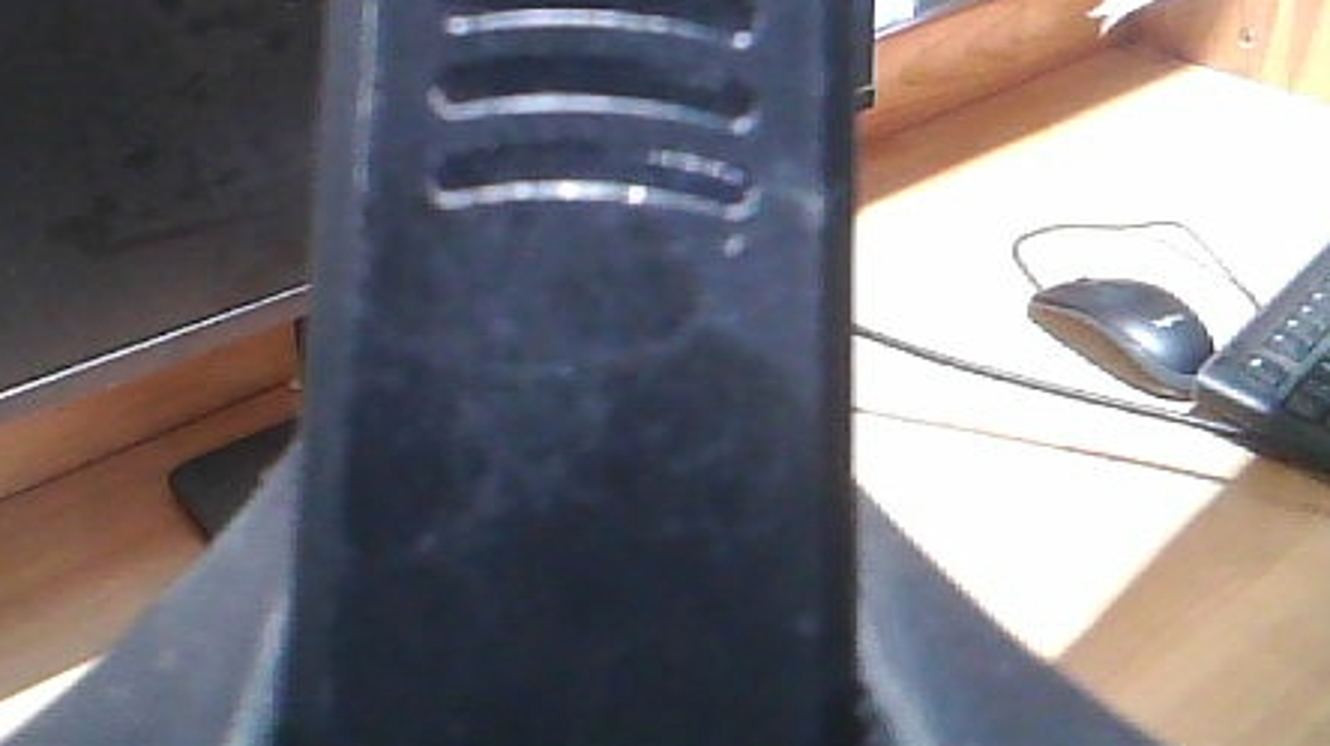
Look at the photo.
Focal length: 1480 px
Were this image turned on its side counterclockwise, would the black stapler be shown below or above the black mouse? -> below
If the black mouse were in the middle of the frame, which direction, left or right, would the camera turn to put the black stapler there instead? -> left
